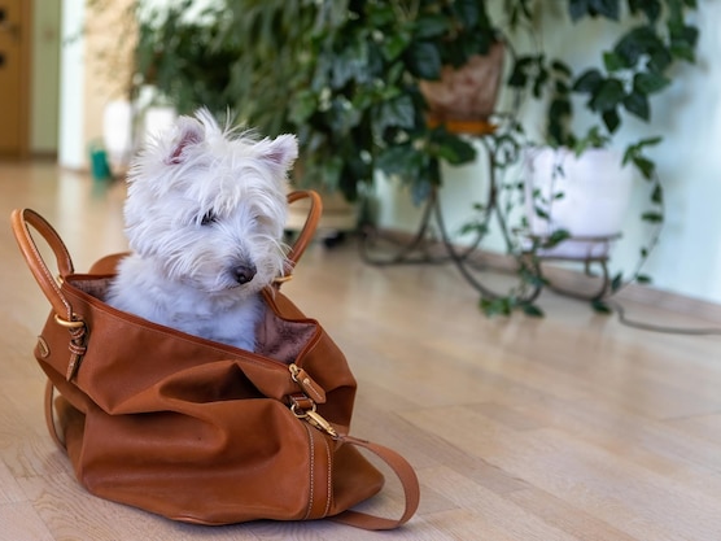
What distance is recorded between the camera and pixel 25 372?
1828 mm

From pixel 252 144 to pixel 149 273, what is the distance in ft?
0.84

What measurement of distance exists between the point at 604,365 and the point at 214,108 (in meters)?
2.75

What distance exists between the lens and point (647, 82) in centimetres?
270

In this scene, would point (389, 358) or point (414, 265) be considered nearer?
point (389, 358)

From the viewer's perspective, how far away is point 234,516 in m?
1.18

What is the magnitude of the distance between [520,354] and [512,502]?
0.99 m

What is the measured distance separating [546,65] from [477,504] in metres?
2.46

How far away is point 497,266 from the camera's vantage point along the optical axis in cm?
373

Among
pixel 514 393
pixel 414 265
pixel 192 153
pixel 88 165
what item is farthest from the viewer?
pixel 88 165

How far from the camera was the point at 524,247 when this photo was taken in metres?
2.85

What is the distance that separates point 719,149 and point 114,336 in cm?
227

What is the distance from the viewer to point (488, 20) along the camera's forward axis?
121 inches

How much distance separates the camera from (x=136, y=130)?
5.98m

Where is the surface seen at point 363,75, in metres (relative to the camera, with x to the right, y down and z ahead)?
(0.01, -0.64, 2.98)

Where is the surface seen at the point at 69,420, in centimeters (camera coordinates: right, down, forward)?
(-48, 25, 150)

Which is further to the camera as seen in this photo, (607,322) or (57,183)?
(57,183)

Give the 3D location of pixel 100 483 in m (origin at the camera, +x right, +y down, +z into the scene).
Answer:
(-0.36, 0.30, 1.27)

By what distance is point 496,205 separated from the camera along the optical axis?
10.6 feet

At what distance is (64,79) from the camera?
772 cm

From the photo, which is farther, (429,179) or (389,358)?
(429,179)

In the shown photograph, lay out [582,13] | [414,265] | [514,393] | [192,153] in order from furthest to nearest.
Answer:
[414,265]
[582,13]
[514,393]
[192,153]

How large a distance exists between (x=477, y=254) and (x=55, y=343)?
267 centimetres
